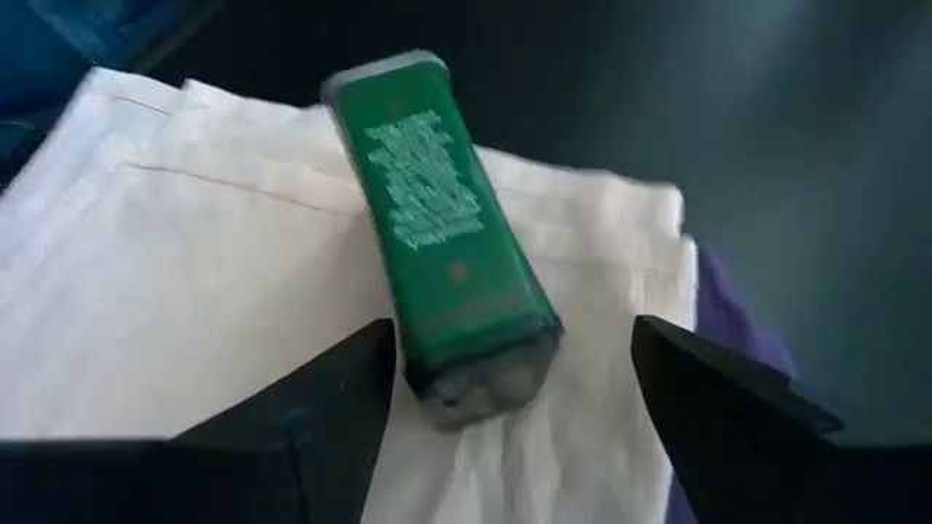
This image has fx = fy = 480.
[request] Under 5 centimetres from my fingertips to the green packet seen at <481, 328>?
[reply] Yes
